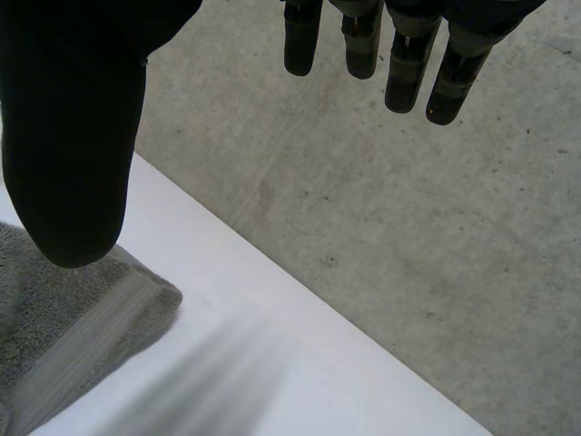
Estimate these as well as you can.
Find the depth of pixel (498, 266). Reply in plain English.
It's roughly 23.6 inches from the lens.
distance from camera to pixel (167, 62)? Reply in plain English.
Pixel (167, 62) sits about 29.8 inches away.
I'm wondering how far pixel (498, 266) is from pixel (378, 356). Reply in plain English.
The distance is about 10.2 inches.
is pixel (378, 356) closer than 14 inches to the camera
True or false?
False.
In this photo, does pixel (446, 290) lie less than 30 inches from the point the shot was taken from? True or false?
True.
How far away does pixel (232, 99) sit from the point where this was shot? Reply in plain English.
The camera is 28.3 inches from pixel (232, 99).
